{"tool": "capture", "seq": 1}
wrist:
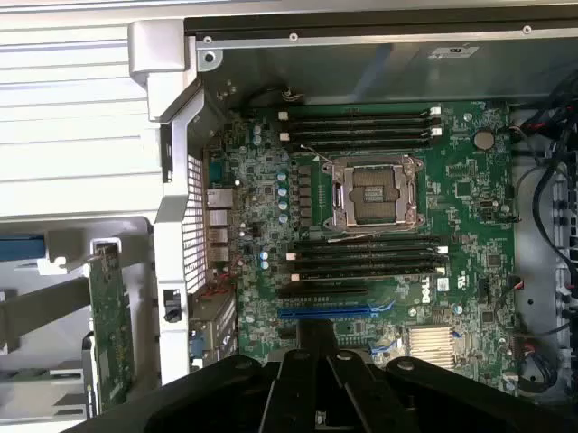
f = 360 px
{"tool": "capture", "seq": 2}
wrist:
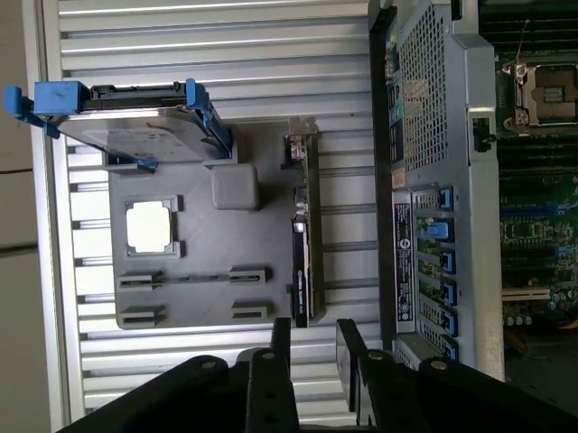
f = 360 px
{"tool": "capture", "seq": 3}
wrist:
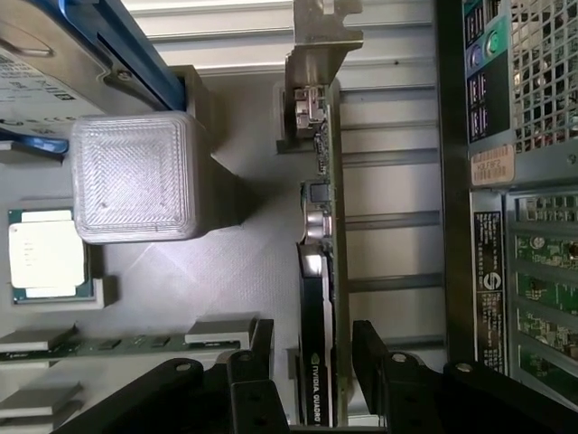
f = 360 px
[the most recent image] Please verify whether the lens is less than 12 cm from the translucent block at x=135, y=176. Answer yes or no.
yes
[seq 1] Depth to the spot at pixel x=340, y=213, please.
The estimated depth of the spot at pixel x=340, y=213 from the camera is 35.2 cm.
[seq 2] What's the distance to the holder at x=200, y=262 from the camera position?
The range from the camera to the holder at x=200, y=262 is 36.8 cm.
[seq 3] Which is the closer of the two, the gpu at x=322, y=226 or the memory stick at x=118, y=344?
When the gpu at x=322, y=226 and the memory stick at x=118, y=344 are compared by distance to the camera, the closer is the gpu.
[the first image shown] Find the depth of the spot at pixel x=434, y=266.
The spot at pixel x=434, y=266 lies at roughly 35.3 cm from the camera.
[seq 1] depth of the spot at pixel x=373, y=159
Along the camera's viewing axis, the spot at pixel x=373, y=159 is 35.4 cm out.
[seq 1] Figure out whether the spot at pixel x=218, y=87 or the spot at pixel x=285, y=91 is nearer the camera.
Of the spot at pixel x=285, y=91 and the spot at pixel x=218, y=87, the lower depth value goes to the spot at pixel x=218, y=87.
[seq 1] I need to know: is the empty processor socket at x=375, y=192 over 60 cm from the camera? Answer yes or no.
no
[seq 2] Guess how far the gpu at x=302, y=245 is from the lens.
By my estimate, the gpu at x=302, y=245 is 29.6 cm from the camera.
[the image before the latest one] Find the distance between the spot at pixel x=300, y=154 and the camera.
The distance between the lens and the spot at pixel x=300, y=154 is 29.2 cm.
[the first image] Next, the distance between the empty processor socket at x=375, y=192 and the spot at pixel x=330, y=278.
Taking depth into account, the empty processor socket at x=375, y=192 and the spot at pixel x=330, y=278 are 9.6 cm apart.
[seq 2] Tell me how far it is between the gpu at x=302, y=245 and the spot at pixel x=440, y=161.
distance from the gpu at x=302, y=245 to the spot at pixel x=440, y=161 is roughly 12.2 cm
